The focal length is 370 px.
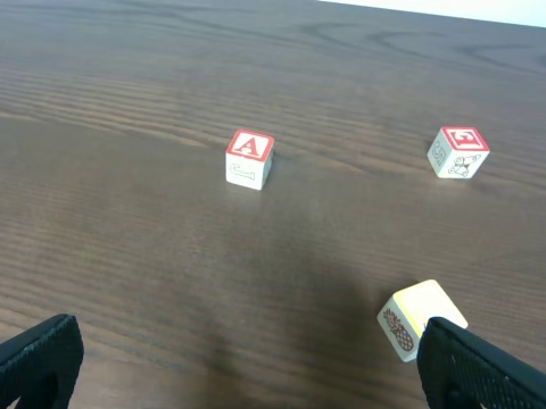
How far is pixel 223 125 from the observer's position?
1.103 ft

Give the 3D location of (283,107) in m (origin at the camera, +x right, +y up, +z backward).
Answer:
(0.010, 0.095, -0.362)

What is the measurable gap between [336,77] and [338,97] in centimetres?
3.7

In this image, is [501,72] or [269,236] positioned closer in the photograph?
[269,236]

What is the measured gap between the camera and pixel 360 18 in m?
0.51

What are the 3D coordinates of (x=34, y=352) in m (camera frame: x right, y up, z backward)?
(-0.049, -0.031, -0.072)

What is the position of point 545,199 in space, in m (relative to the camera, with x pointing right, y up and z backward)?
(0.220, 0.004, -0.313)

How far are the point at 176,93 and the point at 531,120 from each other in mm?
354

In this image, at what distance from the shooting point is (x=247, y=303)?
228 mm

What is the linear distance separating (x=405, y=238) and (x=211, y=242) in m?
0.14

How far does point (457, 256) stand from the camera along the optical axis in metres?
0.27

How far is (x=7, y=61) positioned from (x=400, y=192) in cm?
42.0

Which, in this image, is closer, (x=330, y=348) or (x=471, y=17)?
(x=330, y=348)

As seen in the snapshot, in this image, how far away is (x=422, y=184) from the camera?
310mm

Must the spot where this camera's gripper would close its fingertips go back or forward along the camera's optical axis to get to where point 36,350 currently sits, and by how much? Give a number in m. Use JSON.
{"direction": "back", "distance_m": 0.022}

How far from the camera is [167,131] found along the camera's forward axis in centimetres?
32.5

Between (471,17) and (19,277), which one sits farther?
(471,17)

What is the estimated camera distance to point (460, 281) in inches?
10.04

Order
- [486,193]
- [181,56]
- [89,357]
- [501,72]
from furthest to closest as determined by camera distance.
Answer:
[501,72], [181,56], [486,193], [89,357]

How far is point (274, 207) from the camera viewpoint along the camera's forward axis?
0.28 metres

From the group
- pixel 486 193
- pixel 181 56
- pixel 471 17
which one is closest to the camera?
pixel 486 193

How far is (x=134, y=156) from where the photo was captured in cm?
30.1

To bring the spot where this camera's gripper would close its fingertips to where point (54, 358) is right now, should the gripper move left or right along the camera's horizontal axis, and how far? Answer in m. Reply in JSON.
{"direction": "left", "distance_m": 0.042}

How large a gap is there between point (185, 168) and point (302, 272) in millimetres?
127

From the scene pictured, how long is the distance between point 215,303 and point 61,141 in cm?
20.2

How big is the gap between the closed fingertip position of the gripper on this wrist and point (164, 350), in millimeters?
131

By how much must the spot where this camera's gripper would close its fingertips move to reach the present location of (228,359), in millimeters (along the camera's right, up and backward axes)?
(-18, -53, -110)
